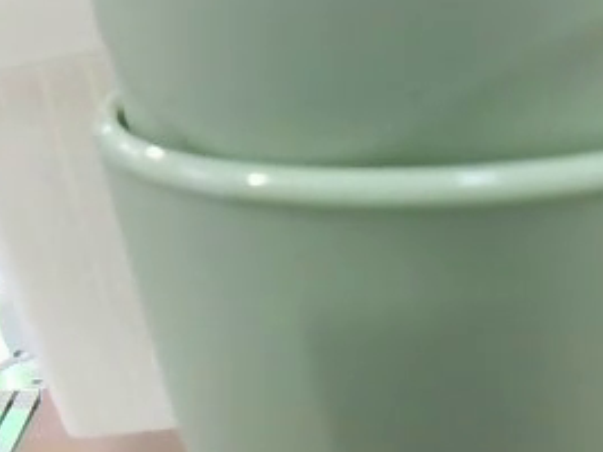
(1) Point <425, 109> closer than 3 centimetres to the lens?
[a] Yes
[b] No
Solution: [b]
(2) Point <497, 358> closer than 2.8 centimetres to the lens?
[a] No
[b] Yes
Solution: [a]
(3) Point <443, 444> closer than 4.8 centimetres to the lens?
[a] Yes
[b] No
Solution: [b]
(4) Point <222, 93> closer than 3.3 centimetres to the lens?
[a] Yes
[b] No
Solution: [b]
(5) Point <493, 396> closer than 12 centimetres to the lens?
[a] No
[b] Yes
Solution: [b]
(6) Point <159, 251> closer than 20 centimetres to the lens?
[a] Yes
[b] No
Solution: [a]
